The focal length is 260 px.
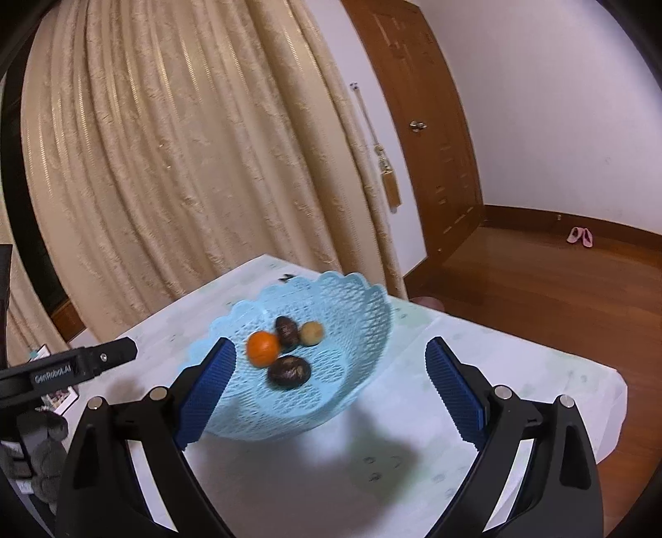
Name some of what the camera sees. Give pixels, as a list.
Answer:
- white-covered table (517, 385)

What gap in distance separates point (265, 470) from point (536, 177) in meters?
2.307

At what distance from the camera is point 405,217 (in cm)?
135.0

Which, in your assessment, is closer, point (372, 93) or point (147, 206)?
point (147, 206)

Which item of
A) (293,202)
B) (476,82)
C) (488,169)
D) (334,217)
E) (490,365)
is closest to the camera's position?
(490,365)

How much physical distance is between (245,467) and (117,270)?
2.158ft

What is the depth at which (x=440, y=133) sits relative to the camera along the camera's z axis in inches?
57.06

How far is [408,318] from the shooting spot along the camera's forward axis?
0.261 metres

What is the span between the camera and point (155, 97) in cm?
47.2

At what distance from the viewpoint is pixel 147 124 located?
1.747 ft

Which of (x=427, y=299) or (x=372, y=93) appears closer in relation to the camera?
(x=372, y=93)

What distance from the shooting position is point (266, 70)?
2.257 feet

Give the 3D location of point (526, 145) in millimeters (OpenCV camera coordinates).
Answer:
(1541, -987, 1349)

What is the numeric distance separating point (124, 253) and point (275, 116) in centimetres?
66.3

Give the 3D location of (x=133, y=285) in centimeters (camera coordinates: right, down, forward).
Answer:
(-56.8, 4.0, 57.9)

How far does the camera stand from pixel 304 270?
0.471m

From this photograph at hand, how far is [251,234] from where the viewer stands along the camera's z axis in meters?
0.858

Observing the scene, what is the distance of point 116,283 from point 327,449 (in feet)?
2.412
